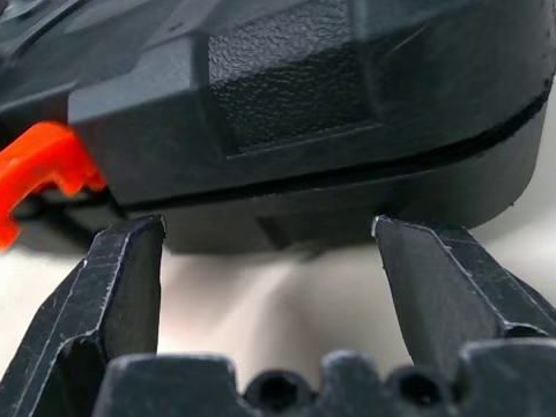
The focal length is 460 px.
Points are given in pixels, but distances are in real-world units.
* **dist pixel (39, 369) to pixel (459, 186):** 8 centimeters
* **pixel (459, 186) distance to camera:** 10 centimeters
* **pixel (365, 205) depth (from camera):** 10 centimeters
